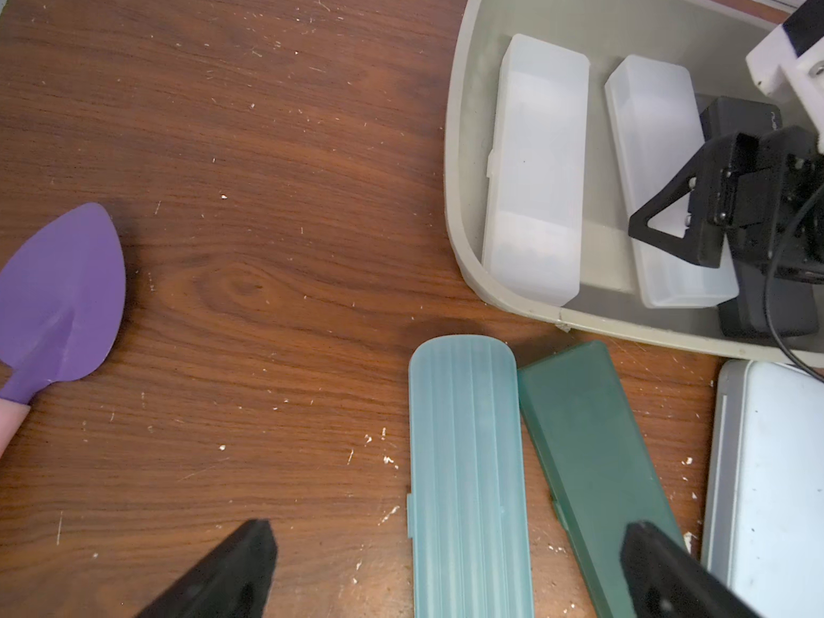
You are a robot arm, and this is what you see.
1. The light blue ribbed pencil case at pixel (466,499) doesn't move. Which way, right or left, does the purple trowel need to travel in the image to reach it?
Right
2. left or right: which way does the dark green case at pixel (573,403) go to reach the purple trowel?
Left
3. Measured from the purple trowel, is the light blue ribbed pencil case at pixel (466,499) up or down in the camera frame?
Down
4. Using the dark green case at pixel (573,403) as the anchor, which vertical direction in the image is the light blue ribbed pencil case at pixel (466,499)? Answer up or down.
Down
